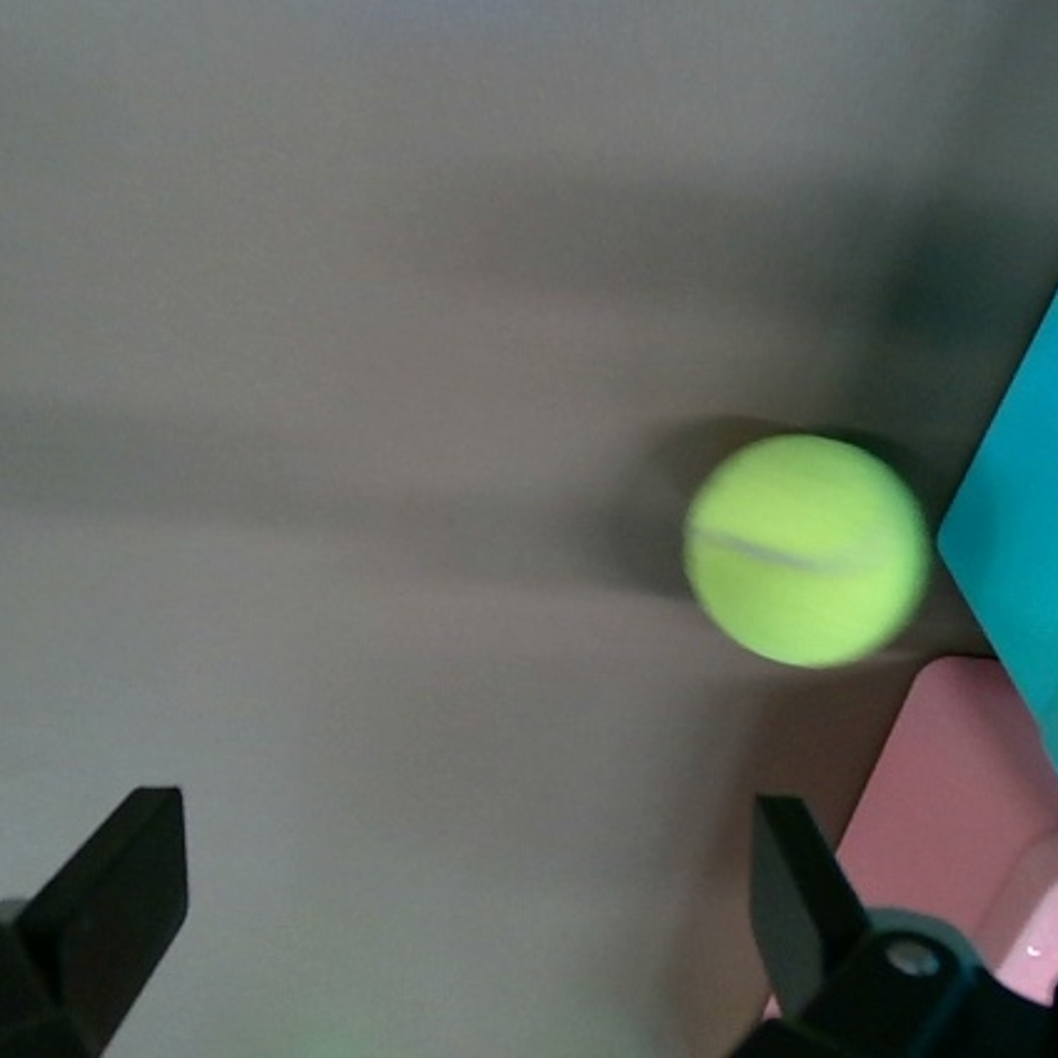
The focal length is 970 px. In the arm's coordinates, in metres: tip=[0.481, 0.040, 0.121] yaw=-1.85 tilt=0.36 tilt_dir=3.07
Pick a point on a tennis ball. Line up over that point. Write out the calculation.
Tennis ball: pixel (809, 547)
Where the gripper would land: (462, 459)
Error right in the picture ≈ 0.088 m
Error up in the picture ≈ -0.004 m
Picture right, in the arm's axes = (cos(yaw), sin(yaw)) = (cos(-1.85), sin(-1.85)) = (-0.276, -0.961)
Picture up, in the arm's axes = (-sin(yaw), cos(yaw)) = (0.961, -0.276)
Move = error right × picture right + error up × picture up = 0.088 × (-0.276, -0.961) + (-0.004) × (0.961, -0.276) = (-0.028, -0.083) m
Goal = tip + move = (0.481, 0.040) + (-0.028, -0.083) = (0.453, -0.043) m
Distance to move = √((-0.028)² + (-0.083)²) = 0.088 m
Lined up before moving (within 0.02 m)? 0.088 ≥ 0.02, so no
